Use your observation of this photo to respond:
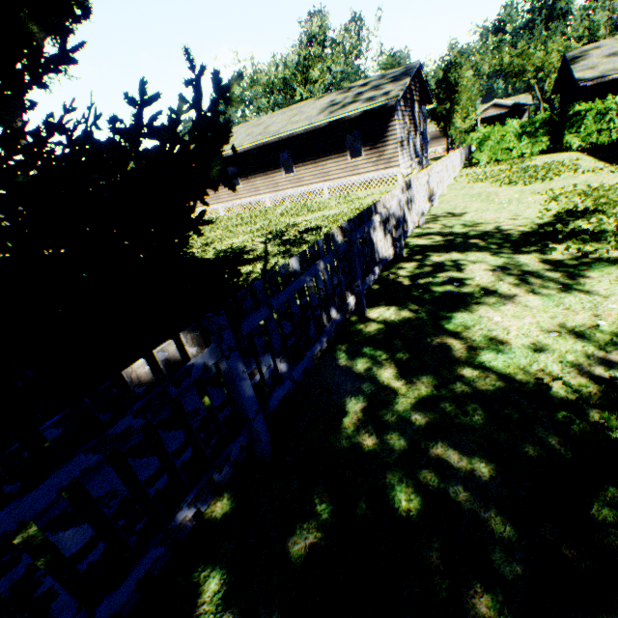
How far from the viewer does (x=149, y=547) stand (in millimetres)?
1827

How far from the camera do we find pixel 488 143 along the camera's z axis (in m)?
17.3

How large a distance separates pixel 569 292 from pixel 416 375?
8.57 feet

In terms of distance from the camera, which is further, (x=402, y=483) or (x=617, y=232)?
(x=617, y=232)

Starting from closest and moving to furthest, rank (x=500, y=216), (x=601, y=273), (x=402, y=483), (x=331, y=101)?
(x=402, y=483), (x=601, y=273), (x=500, y=216), (x=331, y=101)

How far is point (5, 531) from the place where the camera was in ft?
4.14

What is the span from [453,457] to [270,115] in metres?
28.8

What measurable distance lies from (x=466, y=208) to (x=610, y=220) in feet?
12.9

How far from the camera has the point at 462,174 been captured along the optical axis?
55.1ft

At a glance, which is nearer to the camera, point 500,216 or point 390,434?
point 390,434

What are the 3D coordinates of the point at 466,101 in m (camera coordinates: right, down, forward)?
(13.58, -17.82, 26.58)

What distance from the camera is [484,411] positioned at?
8.87ft

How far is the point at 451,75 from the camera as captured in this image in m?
25.2

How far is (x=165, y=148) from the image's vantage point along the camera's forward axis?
285cm

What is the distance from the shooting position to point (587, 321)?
3.50 metres

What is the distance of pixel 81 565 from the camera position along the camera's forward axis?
1542mm

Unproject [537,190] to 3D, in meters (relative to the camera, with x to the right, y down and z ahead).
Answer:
(7.11, -3.68, 9.62)

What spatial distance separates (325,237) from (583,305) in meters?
3.26

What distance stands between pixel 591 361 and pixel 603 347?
0.31 m

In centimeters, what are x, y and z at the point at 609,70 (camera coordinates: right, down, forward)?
(1691, -1344, 1738)

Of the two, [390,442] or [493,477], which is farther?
[390,442]

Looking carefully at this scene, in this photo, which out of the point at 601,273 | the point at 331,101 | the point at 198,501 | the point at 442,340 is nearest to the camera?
the point at 198,501

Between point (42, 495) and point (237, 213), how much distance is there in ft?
78.8
